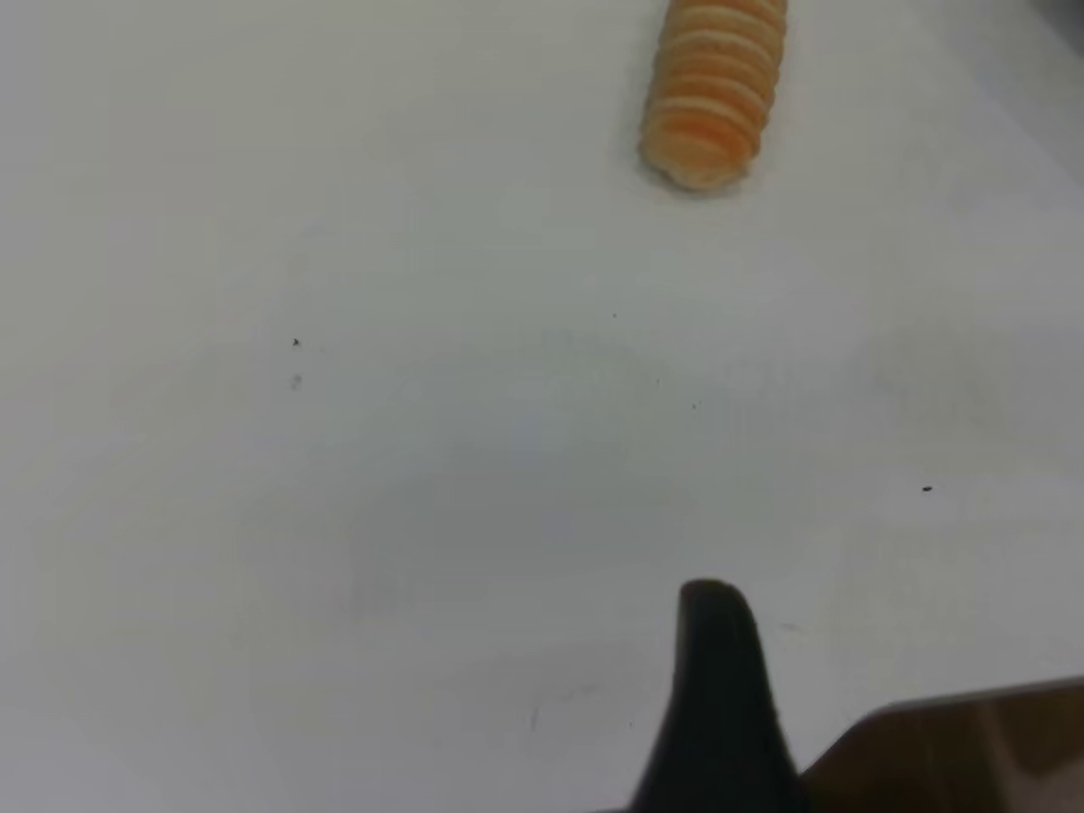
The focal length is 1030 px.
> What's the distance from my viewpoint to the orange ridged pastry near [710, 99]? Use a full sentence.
Judging by eye, the orange ridged pastry near [710, 99] is 51.4 centimetres from the camera.
